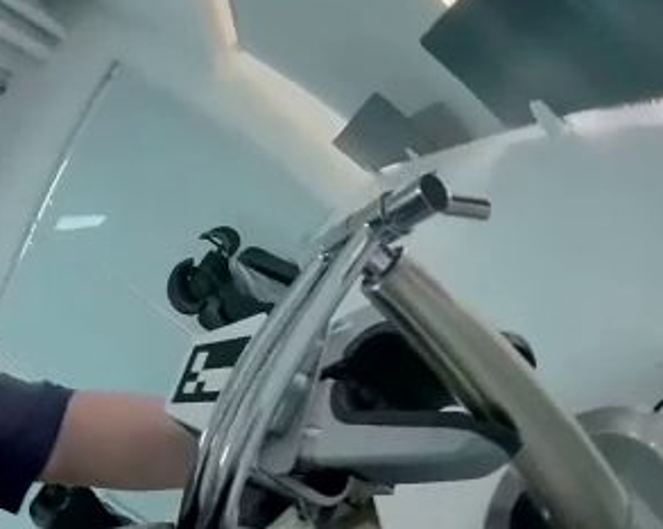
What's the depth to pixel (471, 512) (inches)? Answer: Approx. 9.7 inches.
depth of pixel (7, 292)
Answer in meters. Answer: Approx. 1.855 meters.
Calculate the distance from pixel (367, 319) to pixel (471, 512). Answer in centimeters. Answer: Approx. 19.8 centimeters.
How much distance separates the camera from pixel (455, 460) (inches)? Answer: Approx. 4.8 inches.
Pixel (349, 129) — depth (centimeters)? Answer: Approx. 150.1 centimeters.
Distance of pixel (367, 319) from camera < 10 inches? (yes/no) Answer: Yes.
